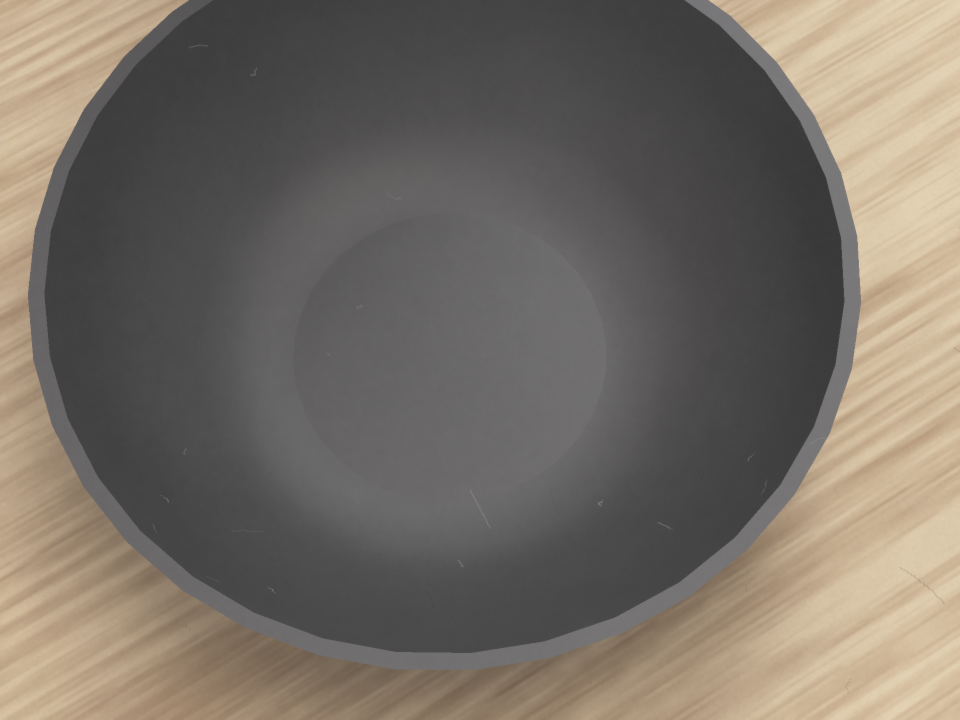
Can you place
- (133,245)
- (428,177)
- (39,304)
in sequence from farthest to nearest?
(428,177), (133,245), (39,304)

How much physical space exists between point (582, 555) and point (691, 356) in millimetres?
48

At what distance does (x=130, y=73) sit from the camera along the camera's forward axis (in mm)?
414

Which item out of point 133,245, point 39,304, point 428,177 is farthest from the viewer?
point 428,177

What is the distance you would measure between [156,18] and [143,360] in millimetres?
91

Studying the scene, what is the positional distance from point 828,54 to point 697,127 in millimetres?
51

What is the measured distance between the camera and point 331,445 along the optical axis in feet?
1.398

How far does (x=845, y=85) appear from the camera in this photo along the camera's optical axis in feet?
1.512

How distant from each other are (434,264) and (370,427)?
0.037 meters

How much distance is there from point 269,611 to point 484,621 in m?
0.040

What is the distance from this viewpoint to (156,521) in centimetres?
38.8

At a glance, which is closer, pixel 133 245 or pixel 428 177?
pixel 133 245

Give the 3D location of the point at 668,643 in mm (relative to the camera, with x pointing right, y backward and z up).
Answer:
(36, -414, -54)

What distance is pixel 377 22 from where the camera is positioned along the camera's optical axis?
437mm

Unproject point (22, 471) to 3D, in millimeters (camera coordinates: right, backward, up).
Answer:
(-90, -429, -22)

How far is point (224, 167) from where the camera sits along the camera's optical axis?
1.428 feet

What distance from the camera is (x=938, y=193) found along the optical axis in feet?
1.478

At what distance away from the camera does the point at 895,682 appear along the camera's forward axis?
1.346ft

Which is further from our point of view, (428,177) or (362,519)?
(428,177)

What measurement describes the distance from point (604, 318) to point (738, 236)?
3.2 centimetres

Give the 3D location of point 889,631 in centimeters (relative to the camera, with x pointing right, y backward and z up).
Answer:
(7.8, -41.4, -5.2)

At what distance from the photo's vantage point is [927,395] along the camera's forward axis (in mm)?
433
